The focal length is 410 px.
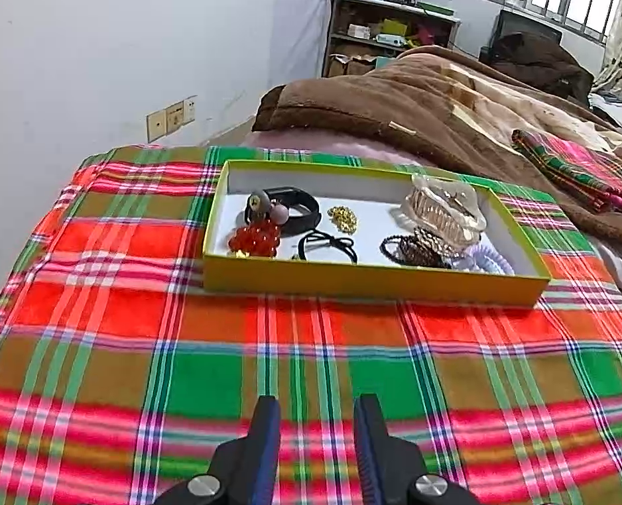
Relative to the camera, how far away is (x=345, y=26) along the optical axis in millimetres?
2197

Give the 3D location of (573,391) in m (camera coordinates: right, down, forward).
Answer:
(0.196, 0.098, 0.245)

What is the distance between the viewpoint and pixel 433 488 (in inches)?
2.78

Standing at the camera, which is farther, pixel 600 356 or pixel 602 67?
pixel 602 67

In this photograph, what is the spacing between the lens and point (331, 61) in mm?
2283

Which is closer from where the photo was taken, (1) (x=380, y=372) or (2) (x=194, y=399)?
(2) (x=194, y=399)

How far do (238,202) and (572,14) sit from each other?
2.762 m

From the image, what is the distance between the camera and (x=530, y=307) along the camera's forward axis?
1.029ft

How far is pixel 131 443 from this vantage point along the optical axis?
0.186 m

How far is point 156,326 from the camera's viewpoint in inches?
9.93

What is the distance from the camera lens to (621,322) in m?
0.313

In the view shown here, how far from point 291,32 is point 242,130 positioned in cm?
58.8

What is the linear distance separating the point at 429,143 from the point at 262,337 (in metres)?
0.429

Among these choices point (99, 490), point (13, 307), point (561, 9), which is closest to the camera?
point (99, 490)

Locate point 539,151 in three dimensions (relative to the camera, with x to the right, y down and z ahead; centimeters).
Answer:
(47.3, -22.4, 74.2)

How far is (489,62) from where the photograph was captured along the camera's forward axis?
6.589 feet

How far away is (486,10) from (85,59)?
236.4 centimetres

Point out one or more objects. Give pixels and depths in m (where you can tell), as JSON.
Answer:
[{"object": "plaid cloth", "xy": [202, 376], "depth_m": 0.228}, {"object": "yellow-green tray", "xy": [374, 283], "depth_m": 0.286}, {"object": "purple coil hair tie", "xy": [486, 262]}]
